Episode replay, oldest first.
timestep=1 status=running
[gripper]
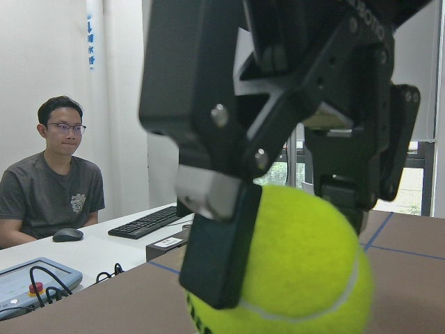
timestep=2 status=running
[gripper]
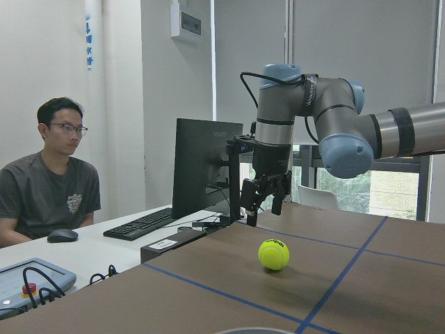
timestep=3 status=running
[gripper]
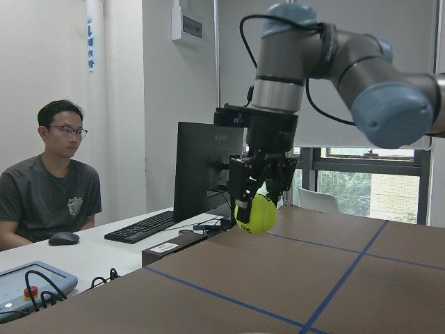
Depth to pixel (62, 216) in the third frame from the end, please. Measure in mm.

1482 millimetres

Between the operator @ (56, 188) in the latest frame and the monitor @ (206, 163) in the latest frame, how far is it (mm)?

804 millimetres

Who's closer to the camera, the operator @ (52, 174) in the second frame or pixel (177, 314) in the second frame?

Pixel (177, 314) in the second frame

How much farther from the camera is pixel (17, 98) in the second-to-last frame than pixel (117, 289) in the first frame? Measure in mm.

1387 millimetres

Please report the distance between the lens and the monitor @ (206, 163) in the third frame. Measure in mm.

1133 millimetres

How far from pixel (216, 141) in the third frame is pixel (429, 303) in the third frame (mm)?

799 millimetres

